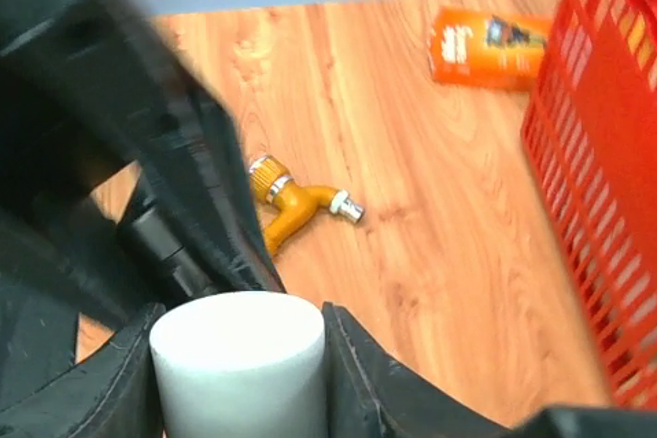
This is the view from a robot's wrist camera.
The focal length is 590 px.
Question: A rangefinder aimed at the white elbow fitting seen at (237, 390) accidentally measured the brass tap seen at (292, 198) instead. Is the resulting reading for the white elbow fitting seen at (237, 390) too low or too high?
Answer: too high

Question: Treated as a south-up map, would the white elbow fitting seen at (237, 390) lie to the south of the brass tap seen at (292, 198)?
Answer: no

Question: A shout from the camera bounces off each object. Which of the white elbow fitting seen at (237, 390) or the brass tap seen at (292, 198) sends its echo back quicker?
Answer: the white elbow fitting

